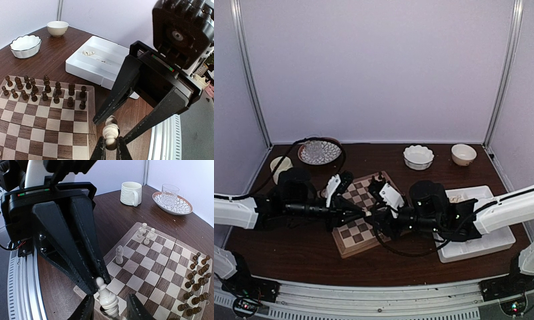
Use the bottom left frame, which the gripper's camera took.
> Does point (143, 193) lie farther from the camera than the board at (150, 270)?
Yes
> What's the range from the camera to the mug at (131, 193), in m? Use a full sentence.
The depth of the mug at (131, 193) is 0.441 meters.
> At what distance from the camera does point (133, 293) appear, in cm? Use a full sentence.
Measured from the camera, point (133, 293) is 21.4 centimeters away.
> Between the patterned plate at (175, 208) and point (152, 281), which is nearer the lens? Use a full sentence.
Of point (152, 281) and the patterned plate at (175, 208), nearest the camera position is point (152, 281).
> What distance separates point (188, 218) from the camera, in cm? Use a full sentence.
From the viewpoint of this photo, point (188, 218) is 42.5 centimeters away.
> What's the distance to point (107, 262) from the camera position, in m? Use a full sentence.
Relative to the camera, point (107, 262) sits at a depth of 0.271 meters.
